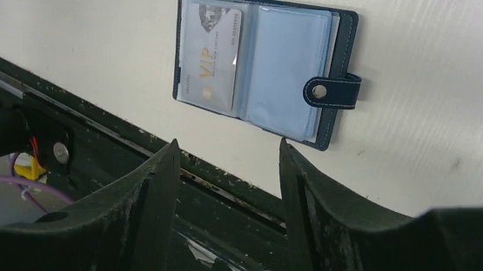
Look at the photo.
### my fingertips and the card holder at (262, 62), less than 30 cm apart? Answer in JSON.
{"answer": true}

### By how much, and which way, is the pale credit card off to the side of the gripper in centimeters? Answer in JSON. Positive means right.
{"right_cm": -1.8}

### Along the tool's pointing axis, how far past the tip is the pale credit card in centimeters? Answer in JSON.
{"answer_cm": 15.1}

